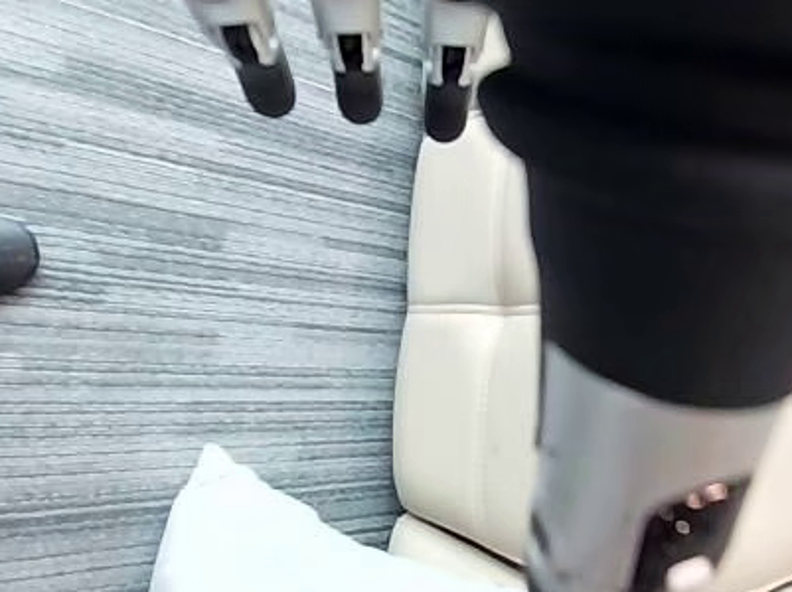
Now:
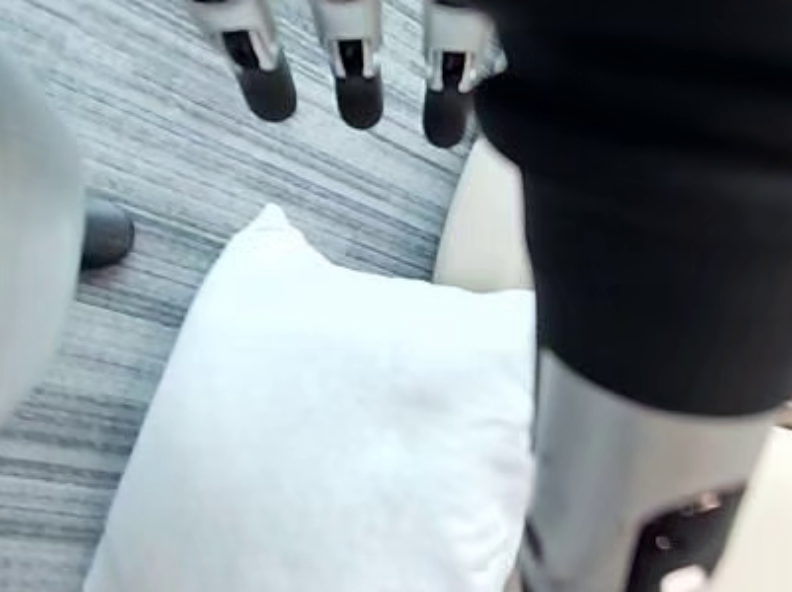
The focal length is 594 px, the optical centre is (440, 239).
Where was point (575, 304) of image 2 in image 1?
on the gripper
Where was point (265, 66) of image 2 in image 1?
on the gripper
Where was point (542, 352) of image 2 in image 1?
on the gripper
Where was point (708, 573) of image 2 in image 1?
on the gripper
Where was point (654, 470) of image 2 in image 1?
on the gripper
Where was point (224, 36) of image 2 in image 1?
on the gripper
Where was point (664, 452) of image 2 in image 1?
on the gripper
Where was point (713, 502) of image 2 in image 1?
on the gripper
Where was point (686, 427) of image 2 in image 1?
on the gripper
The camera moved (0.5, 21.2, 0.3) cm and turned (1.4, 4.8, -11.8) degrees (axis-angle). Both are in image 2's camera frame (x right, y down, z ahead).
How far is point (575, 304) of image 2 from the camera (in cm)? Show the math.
Match in image 1: it moves with the camera, so can't triangulate
Depth by eye: about 6.0 cm
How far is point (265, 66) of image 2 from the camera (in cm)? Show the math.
Match in image 1: it moves with the camera, so can't triangulate
Depth by eye: about 15.5 cm
